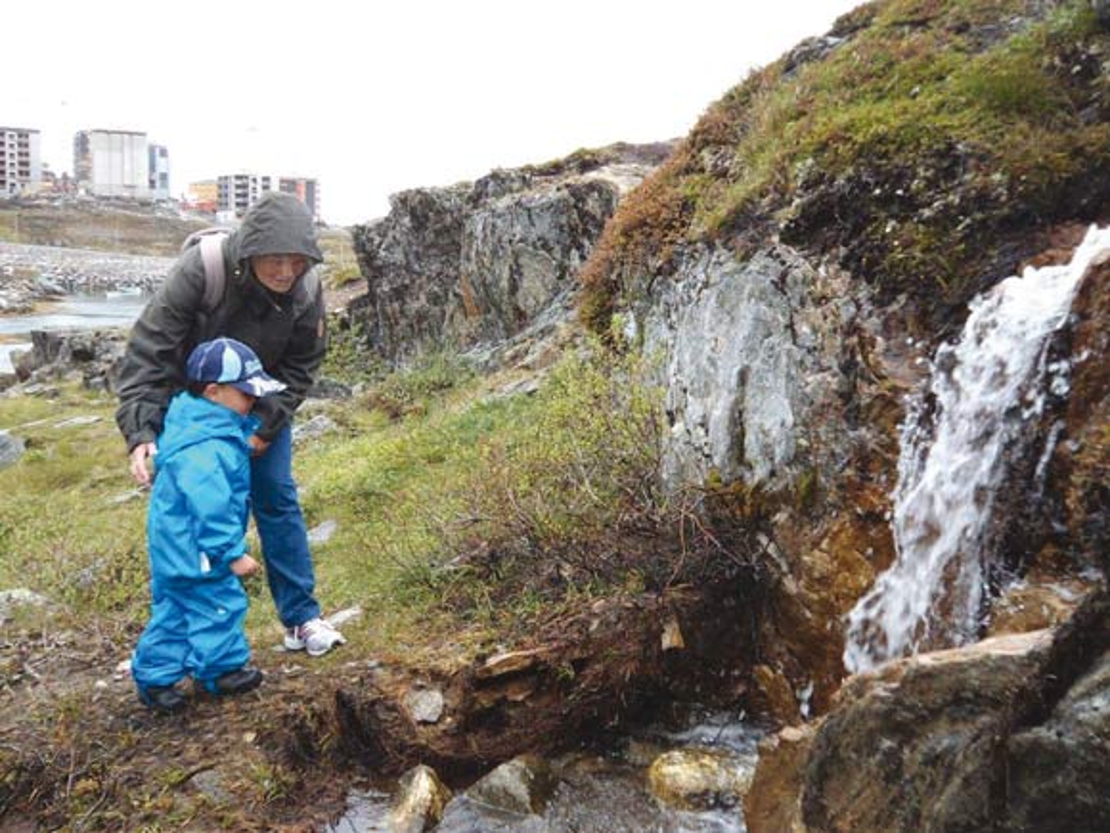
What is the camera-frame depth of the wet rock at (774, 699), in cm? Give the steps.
Edge pixels: (763, 664), (793, 725)
Physical span across the line of sight: about 35.7 cm
Span in pixels = sqrt((793 - 763)^2 + (725 - 664)^2) = 68 px
Focal length: about 900 px
Depth = focal length * physical span / span in pixels = 900 * 35.7 / 68 = 472.5 cm
